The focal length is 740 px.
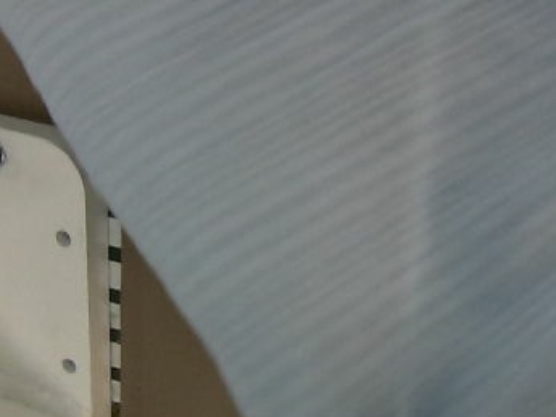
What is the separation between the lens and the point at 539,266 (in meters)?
0.205

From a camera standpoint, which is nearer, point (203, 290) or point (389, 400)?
point (389, 400)

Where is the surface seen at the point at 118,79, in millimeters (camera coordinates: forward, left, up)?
(246, 51, 42)

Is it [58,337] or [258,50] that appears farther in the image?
[58,337]

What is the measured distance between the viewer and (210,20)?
0.238m

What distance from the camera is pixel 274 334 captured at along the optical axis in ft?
0.732

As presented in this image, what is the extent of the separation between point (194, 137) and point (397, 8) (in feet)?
0.242

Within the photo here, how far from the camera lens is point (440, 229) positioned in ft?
0.711

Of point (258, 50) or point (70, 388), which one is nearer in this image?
point (258, 50)

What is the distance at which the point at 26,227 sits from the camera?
303 millimetres

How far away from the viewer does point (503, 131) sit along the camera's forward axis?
0.704ft

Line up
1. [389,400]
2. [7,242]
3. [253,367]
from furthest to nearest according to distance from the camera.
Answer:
[7,242] → [253,367] → [389,400]

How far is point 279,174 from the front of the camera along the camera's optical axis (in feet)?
0.752

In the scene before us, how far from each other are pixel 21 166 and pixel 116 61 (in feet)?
0.236

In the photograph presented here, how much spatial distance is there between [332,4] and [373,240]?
73 mm

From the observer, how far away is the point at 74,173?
28.4 cm

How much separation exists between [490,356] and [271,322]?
65 millimetres

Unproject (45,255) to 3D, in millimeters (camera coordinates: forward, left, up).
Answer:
(304, 92, -19)

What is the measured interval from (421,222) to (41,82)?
13.6 centimetres

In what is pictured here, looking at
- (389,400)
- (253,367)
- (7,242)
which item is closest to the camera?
(389,400)

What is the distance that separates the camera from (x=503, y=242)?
8.23 inches

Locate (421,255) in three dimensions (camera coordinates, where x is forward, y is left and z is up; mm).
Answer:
(216, -42, -14)
